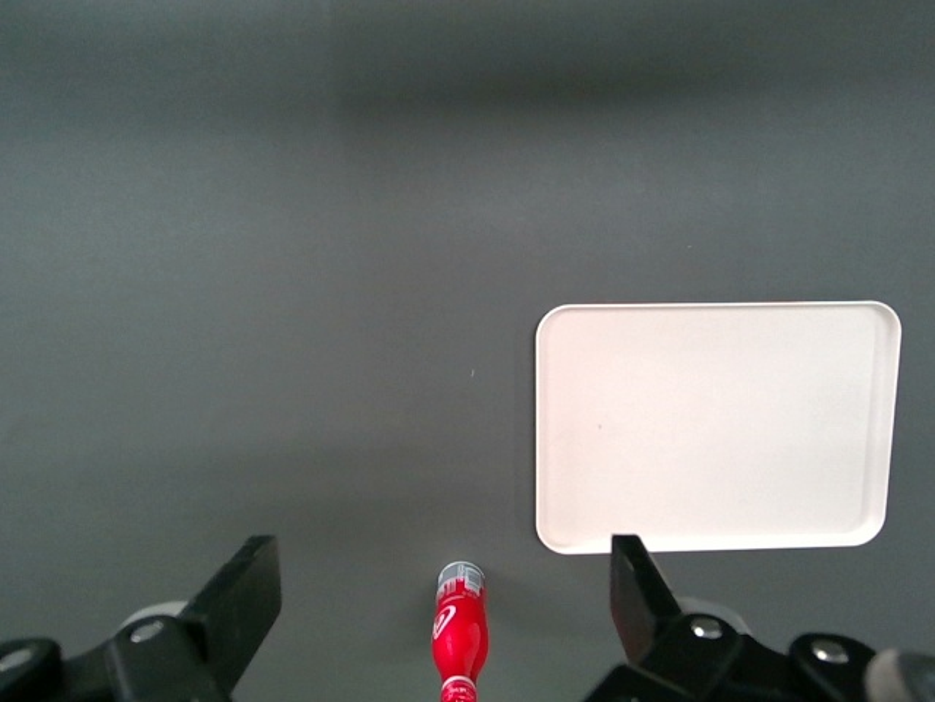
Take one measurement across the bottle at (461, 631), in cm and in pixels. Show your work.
True size ≈ 5.3 cm
Edges: (433, 631), (488, 631)
Size in pixels = 488 - 433 = 55 px
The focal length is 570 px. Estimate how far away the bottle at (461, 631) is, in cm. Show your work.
Distance from the camera = focal length * true size / size in pixels = 570 * 5.3 / 55 = 54.9 cm
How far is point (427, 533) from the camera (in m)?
0.611
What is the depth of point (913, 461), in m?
0.610
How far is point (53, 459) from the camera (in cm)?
59.1
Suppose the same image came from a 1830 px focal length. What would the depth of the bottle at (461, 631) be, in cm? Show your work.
Distance from the camera = focal length * true size / size in pixels = 1830 * 5.3 / 55 = 176.3 cm
